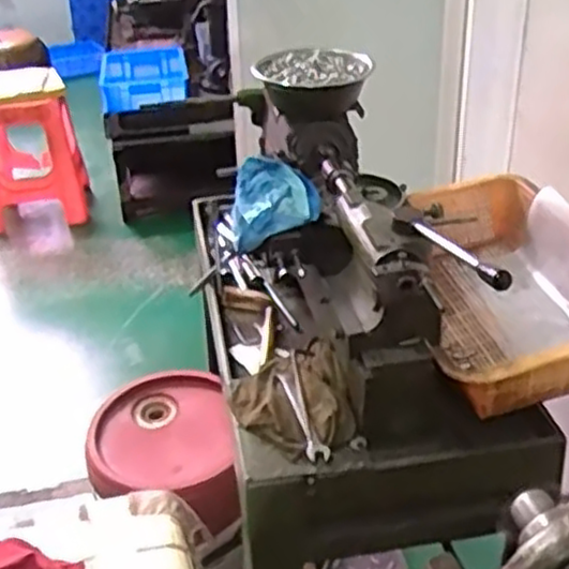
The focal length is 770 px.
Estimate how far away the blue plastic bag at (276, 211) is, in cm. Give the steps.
Opposite edges: (251, 156), (251, 252)
Actual span ≈ 14.0 cm
Span in pixels = 252 - 156 = 96 px
Distance from the camera = focal length × actual span / span in pixels = 770 × 14.0 / 96 = 112.3 cm
